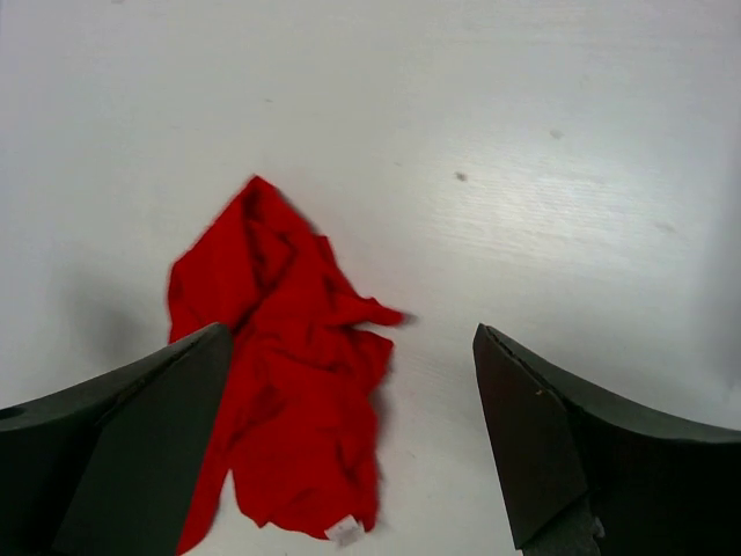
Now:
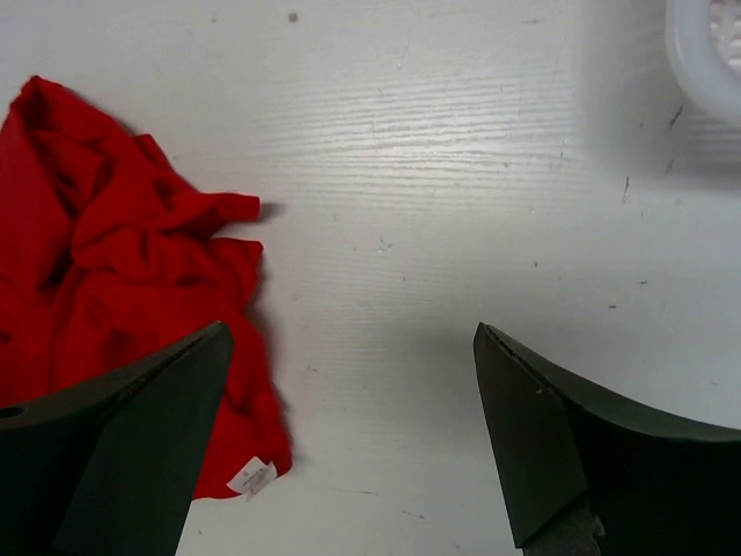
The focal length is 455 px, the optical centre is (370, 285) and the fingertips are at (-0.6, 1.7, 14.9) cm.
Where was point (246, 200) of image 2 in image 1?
[391, 307]
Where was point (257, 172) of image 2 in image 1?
[404, 287]
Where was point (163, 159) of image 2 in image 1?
[333, 259]
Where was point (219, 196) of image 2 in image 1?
[371, 300]
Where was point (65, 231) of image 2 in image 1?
[252, 297]
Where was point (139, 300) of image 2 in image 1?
[296, 373]
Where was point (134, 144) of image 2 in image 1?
[314, 241]
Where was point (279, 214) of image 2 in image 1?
[414, 324]
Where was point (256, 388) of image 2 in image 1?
[362, 458]
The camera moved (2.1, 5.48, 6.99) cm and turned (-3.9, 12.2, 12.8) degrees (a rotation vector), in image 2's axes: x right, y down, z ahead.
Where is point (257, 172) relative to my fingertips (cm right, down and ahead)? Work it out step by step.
Same point in image 1: (404, 287)
Lens distortion: small
With the camera's turn undone = (404, 287) rotated by (3.9, -12.2, -12.8) degrees = (303, 259)
Disparity in y = 259 − 172 = 87 px
Pixels from centre = 259 − 285 = -26 px
Depth = (focal length × move down − pixels from centre × move ahead) / disparity = (455 × 5.48 − (-26) × 6.99) / 87 = (2493.4 − (-181.74)) / 87 = 2675.14 / 87 = 30.7 cm
Right of the camera = (x − centre x) × depth / focal length = (257 − 370) × 30.7 / 455 = -7.6 cm
Down from the camera = (y − centre y) × depth / focal length = (172 − 285) × 30.7 / 455 = -7.6 cm
From the fingertips = (right, down, depth) − fingertips = (-7.6, -7.6, 30.7) − (-0.6, 1.7, 14.9) = (-7.0, -9.3, 15.8) cm
Between the fingers? no
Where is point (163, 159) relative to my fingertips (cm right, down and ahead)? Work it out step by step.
Same point in image 1: (333, 259)
Lens distortion: small
With the camera's turn undone = (333, 259) rotated by (3.9, -12.2, -12.8) degrees = (224, 247)
Disparity in y = 247 − 159 = 88 px
Pixels from centre = 247 − 285 = -38 px
Depth = (focal length × move down − pixels from centre × move ahead) / disparity = (455 × 5.48 − (-38) × 6.99) / 88 = (2493.4 − (-265.62)) / 88 = 2759.02 / 88 = 31.4 cm
Right of the camera ≈ -14.4 cm
Down from the camera ≈ -8.8 cm
From the fingertips = (right, down, depth) − fingertips = (-14.4, -8.8, 31.4) − (-0.6, 1.7, 14.9) = (-13.8, -10.5, 16.5) cm
Between the fingers? no
